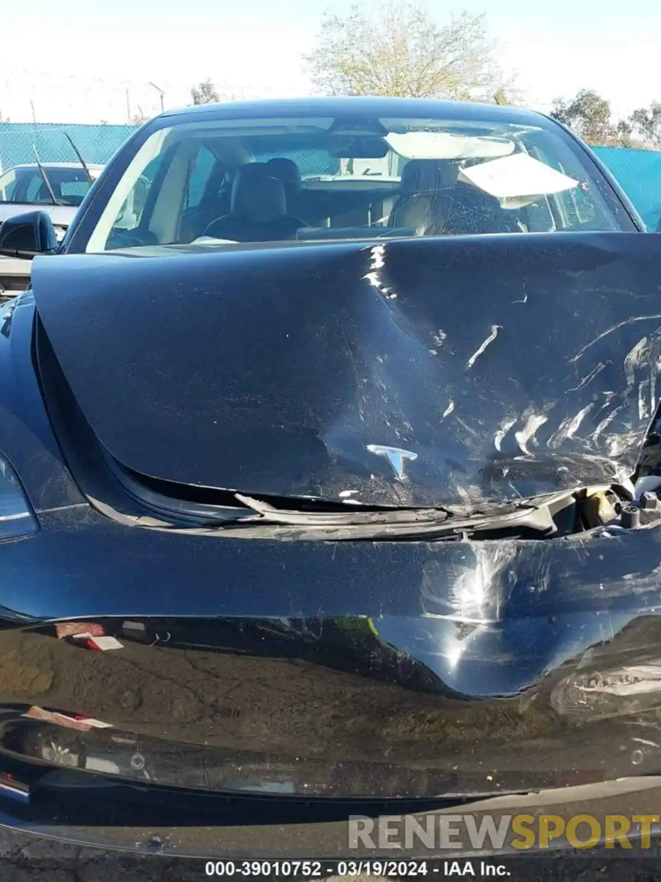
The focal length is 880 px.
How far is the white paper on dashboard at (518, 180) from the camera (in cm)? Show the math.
Endpoints: (459, 170), (578, 184)
Real span ≈ 38.1 cm
Span in pixels = √((578 − 459)² + (184 − 170)²) = 120 px
Depth = focal length × real span ÷ span in pixels = 880 × 38.1 ÷ 120 = 279.4 cm
